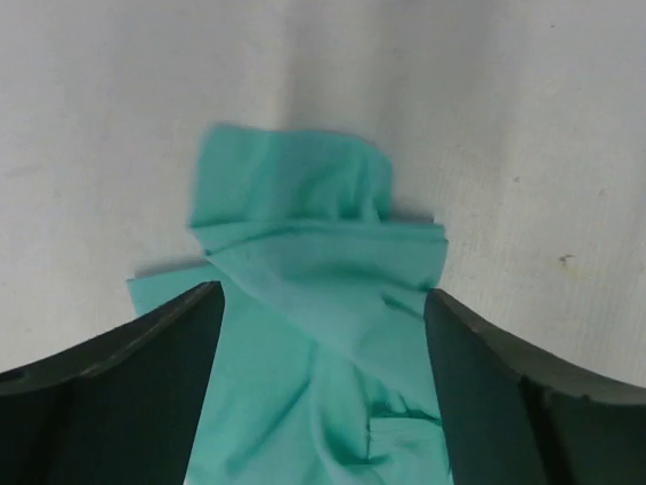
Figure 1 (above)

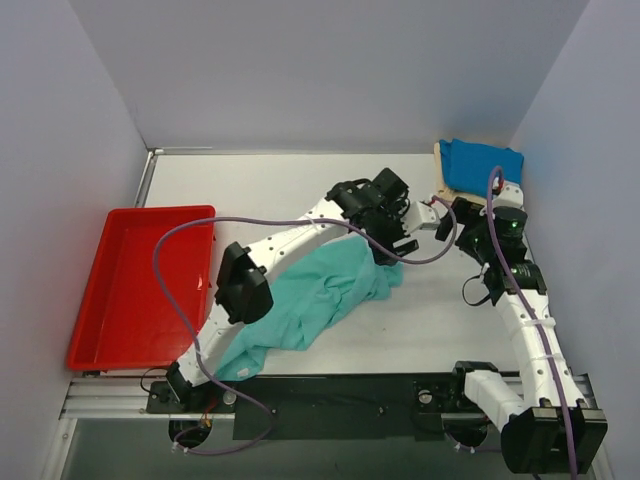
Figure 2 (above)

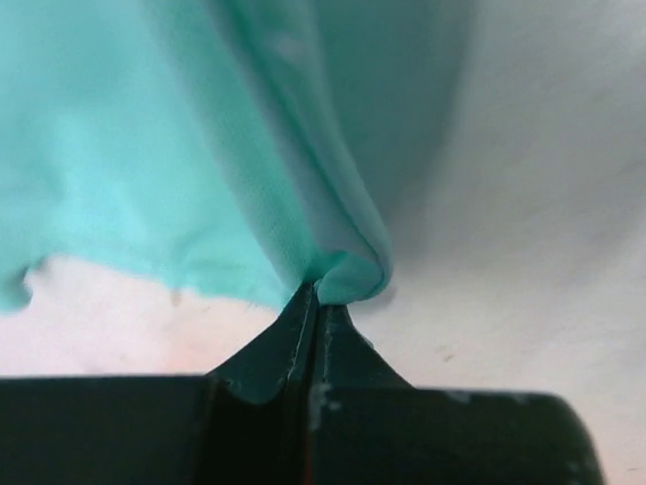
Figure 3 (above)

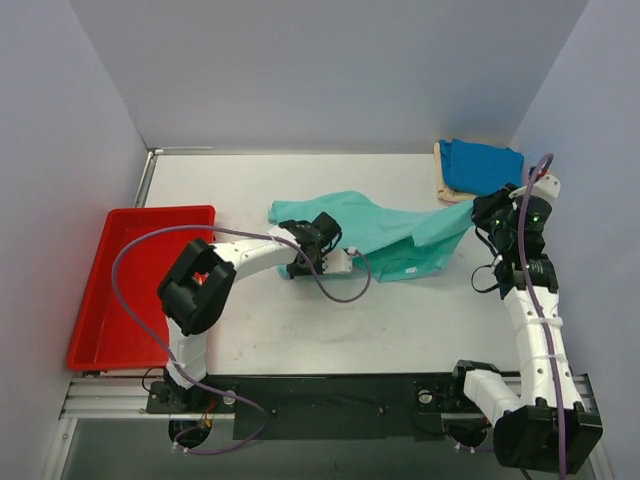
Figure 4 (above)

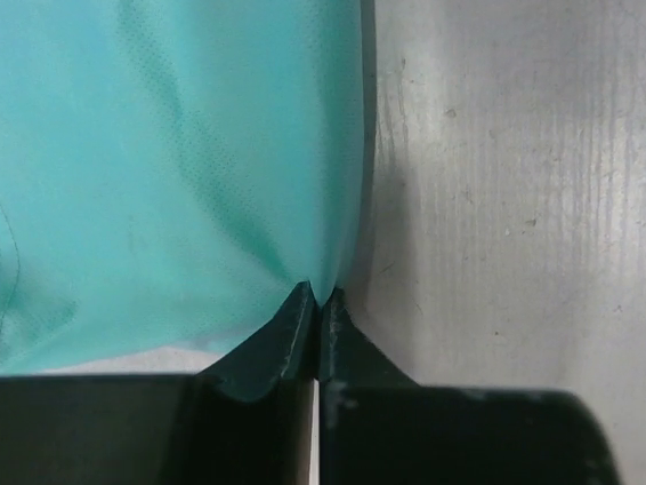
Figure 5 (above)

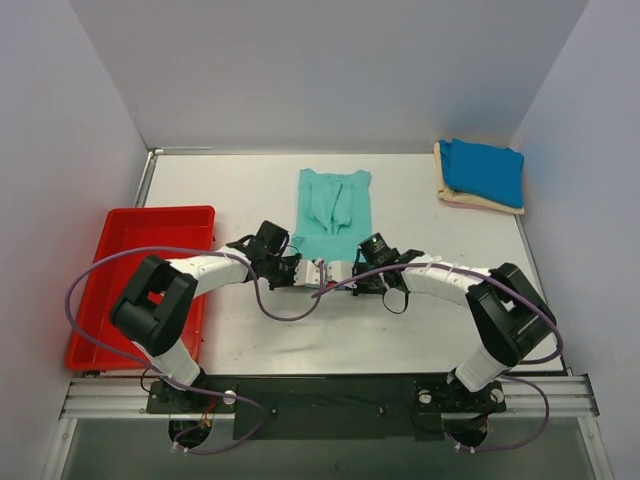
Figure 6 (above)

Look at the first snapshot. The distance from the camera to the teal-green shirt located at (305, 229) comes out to 28 cm.
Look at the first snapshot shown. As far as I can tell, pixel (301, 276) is 29 cm from the camera.
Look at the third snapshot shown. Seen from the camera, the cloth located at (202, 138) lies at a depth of 15 cm.
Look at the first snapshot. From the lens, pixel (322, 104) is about 27 cm away.
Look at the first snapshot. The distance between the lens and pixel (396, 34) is 26 cm.
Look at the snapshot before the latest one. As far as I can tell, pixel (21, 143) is 16 cm from the camera.
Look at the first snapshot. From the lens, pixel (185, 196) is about 28 cm away.
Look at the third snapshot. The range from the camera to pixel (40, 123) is 17 cm.
